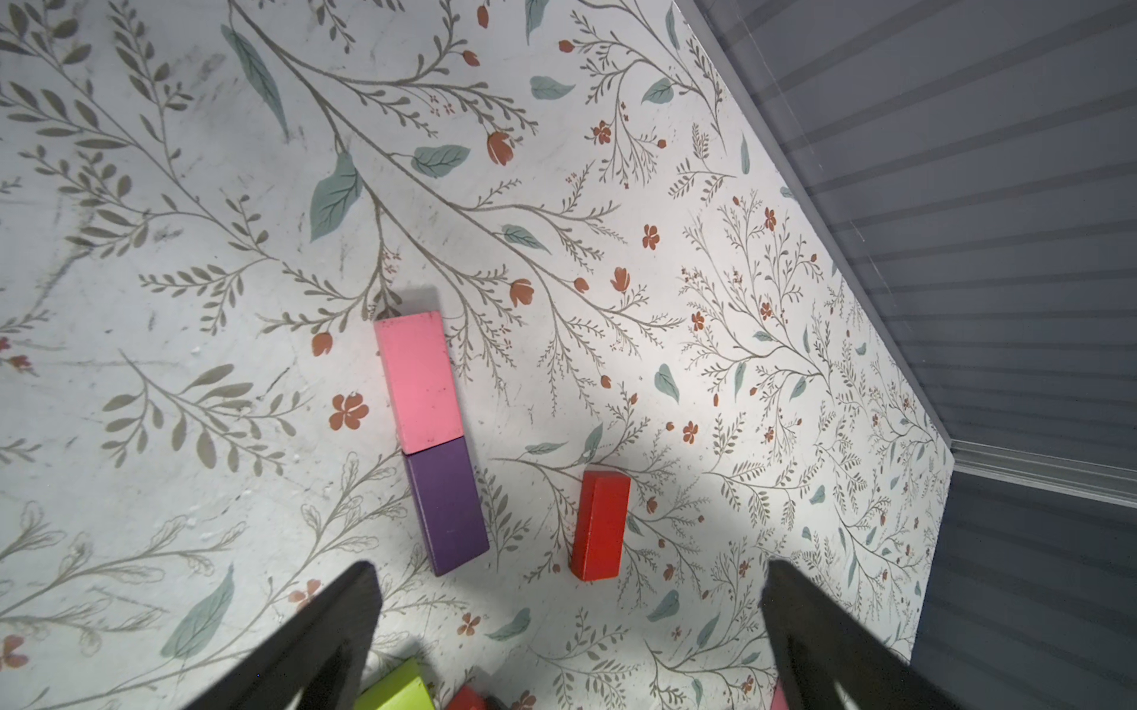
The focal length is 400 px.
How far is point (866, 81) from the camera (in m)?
0.314
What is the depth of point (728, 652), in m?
0.345
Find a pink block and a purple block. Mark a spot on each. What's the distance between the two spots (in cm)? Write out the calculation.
Pink block: pixel (418, 380), depth ≈ 18.6 cm
Purple block: pixel (445, 504), depth ≈ 19.4 cm
Difference in the image plane ≈ 5.8 cm
Depth difference = 19.4 − 18.6 = 0.8 cm
Total distance = √(difference in the image plane² + depth difference²) = √(5.8² + 0.8²) = 5.9 cm
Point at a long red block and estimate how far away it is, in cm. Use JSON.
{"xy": [599, 525], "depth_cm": 24.6}
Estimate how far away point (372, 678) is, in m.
0.194
